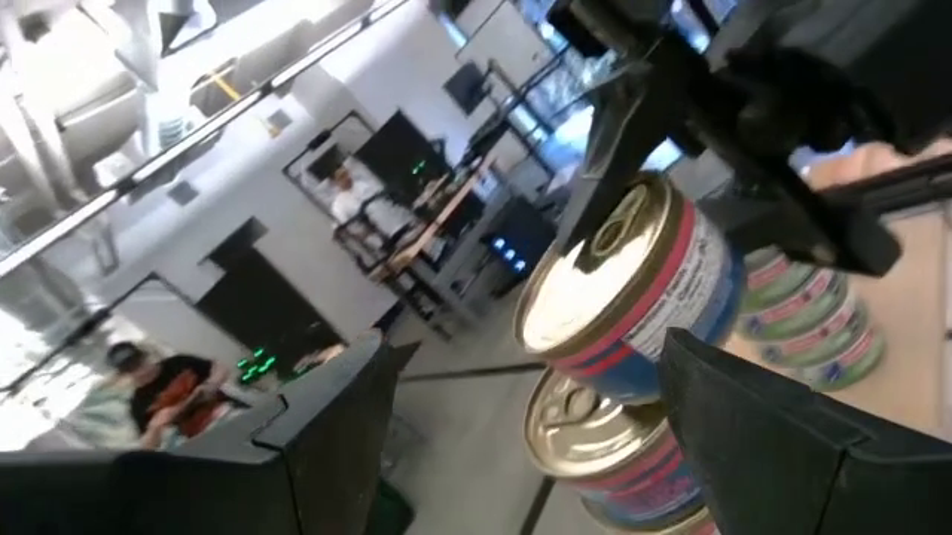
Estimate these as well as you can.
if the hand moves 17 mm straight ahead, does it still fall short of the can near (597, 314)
Yes.
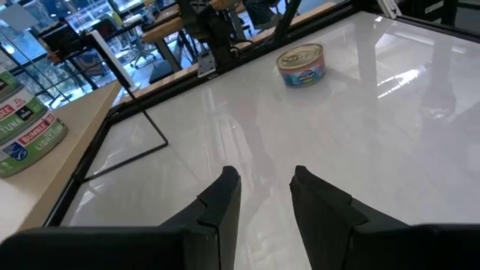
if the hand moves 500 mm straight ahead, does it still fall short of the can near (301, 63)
No.
